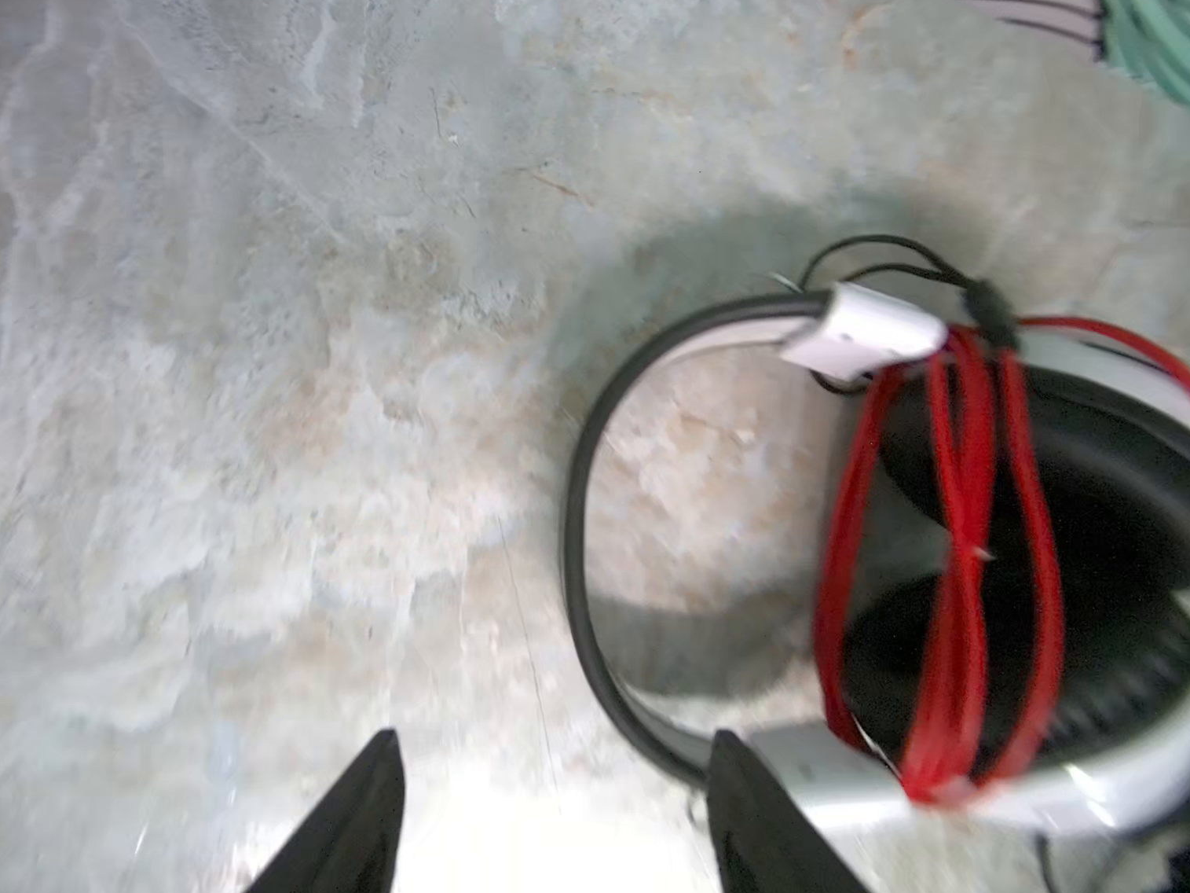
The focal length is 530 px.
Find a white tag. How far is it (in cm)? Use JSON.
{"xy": [876, 331], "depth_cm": 17.0}
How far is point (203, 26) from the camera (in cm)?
18.1
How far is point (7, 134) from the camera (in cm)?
16.9
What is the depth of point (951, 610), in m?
0.156
